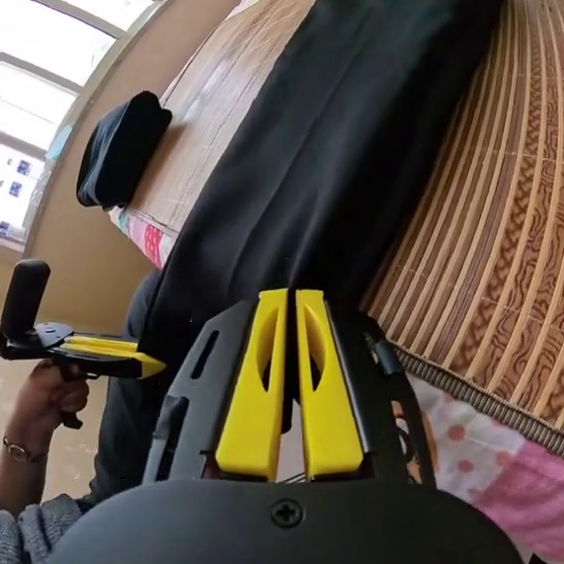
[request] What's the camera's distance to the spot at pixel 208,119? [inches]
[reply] 18.9 inches
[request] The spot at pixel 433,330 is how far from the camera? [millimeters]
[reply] 133 millimeters
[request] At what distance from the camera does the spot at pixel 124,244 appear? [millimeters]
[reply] 1450 millimeters
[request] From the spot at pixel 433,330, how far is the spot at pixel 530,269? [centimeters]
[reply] 6.1 centimeters
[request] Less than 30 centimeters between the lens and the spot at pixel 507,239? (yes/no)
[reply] Yes
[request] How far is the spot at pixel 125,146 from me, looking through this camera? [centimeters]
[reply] 62.6 centimeters
